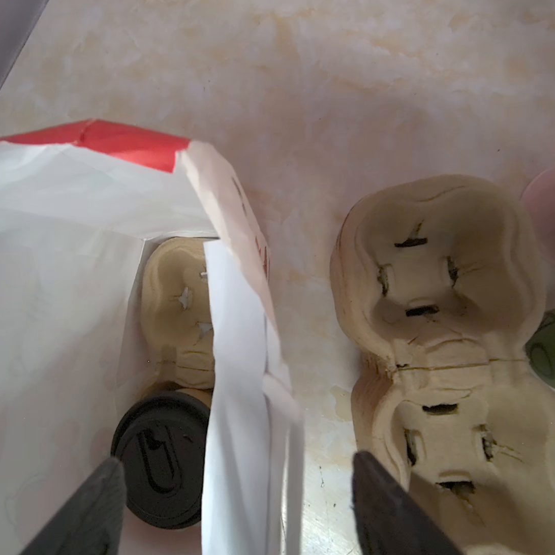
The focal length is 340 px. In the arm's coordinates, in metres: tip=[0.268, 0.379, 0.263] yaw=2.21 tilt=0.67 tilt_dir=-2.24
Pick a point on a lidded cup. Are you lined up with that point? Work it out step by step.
Lidded cup: at (159, 457)
Going straight down, the gripper lands at: (291, 384)
Offset right in the image ~ -0.086 m
Offset up in the image ~ -0.039 m
Image right, in the arm's axes = (cos(yaw), sin(yaw)) = (cos(2.21), sin(2.21)) = (-0.597, 0.803)
Image up, in the arm's axes = (-sin(yaw), cos(yaw)) = (-0.803, -0.597)
Move = offset right * image right + offset up * image up = -0.086 * (-0.597, 0.803) + (-0.039) * (-0.803, -0.597) = (0.083, -0.046) m
New position = tip + move = (0.268, 0.379) + (0.083, -0.046) = (0.351, 0.333) m
Distance to move = sqrt(0.083**2 + (-0.046)**2) = 0.095 m
Lined up (within 0.02 m)? 0.095 >= 0.02, so no
